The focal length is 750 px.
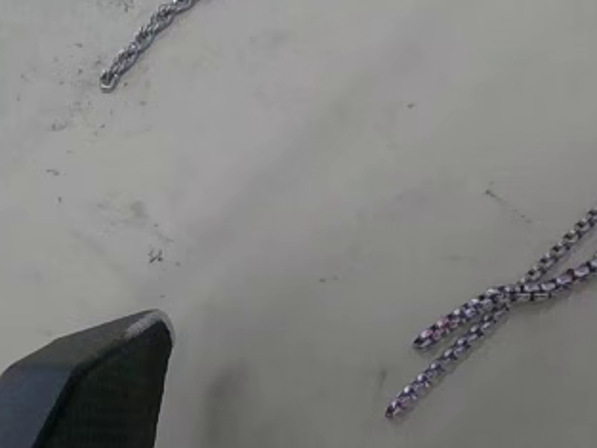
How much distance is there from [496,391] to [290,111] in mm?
56

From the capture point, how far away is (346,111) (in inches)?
4.79

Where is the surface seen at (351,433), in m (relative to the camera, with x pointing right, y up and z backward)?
(0.007, -0.029, -0.102)

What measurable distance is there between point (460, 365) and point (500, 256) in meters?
0.017

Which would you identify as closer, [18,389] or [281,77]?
[18,389]

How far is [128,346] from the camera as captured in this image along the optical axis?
0.088m

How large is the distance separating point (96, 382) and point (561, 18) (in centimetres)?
9.0

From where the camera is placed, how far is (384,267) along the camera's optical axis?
0.110 m

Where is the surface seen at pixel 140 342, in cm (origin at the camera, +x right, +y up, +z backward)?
(-1.9, -1.5, -9.2)

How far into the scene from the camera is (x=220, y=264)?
116mm

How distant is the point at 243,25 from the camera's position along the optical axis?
0.132 meters

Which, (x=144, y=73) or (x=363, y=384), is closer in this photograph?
(x=363, y=384)

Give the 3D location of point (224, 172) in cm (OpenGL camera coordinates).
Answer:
(-1.2, 0.8, -12.2)

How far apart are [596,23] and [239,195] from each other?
6.3 cm

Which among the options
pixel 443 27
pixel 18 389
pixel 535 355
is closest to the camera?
pixel 18 389

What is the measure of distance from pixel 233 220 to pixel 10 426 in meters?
0.057

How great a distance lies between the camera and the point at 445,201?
0.369 feet

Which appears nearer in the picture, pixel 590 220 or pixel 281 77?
pixel 590 220

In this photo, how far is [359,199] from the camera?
0.115 metres

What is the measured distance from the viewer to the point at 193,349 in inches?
4.41

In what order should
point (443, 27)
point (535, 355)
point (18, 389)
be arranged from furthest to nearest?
point (443, 27)
point (535, 355)
point (18, 389)

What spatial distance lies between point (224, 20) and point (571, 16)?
0.058m

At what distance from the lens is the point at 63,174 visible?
129mm
